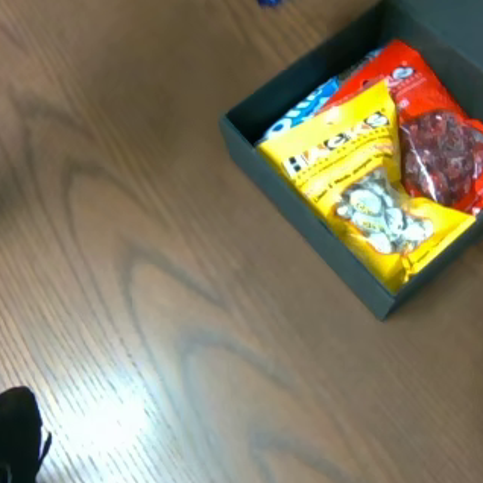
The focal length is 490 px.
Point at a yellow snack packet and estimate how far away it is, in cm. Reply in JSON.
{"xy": [333, 155], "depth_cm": 37.6}
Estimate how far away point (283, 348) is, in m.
0.406
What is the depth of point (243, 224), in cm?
44.5
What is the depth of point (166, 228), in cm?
45.0
